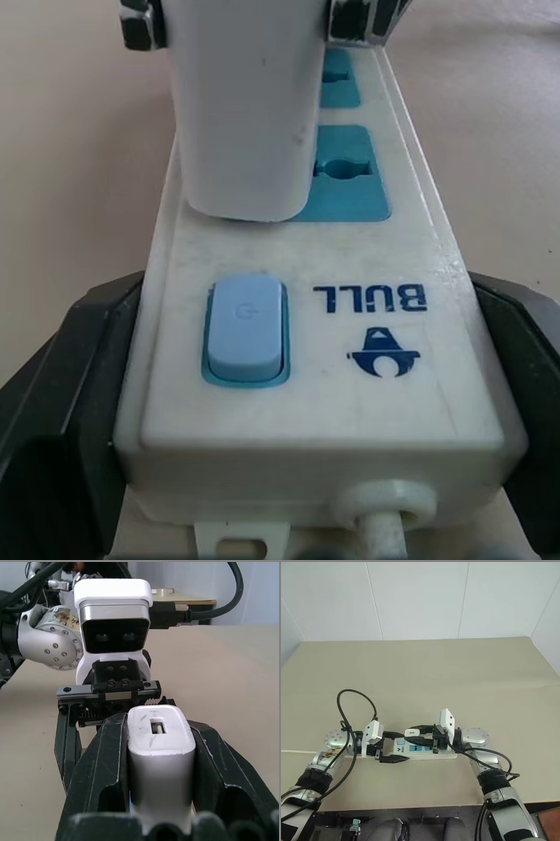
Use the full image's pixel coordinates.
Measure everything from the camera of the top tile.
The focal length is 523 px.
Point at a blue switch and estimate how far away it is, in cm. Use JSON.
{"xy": [243, 330], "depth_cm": 7.9}
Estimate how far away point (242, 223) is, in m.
0.10
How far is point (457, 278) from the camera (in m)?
0.09
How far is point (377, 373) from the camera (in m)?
0.08
